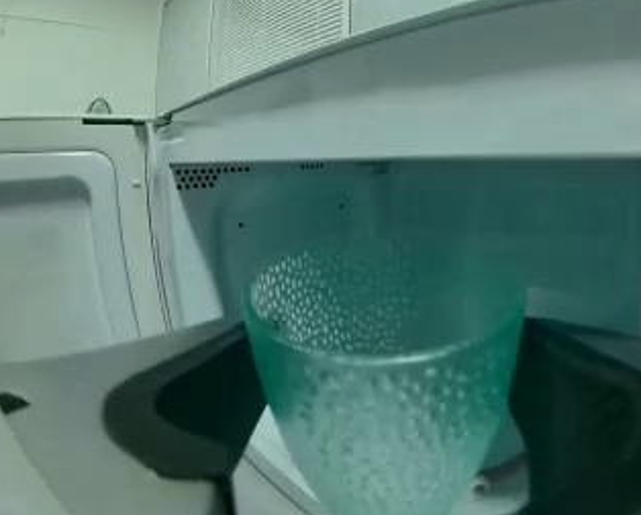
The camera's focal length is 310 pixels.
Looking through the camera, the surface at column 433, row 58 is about 5.4 centimeters away.
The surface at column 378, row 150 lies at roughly 7.3 centimeters from the camera.
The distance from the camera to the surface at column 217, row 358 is 7.5 centimeters.
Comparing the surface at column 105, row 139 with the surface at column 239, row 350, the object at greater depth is the surface at column 105, row 139.
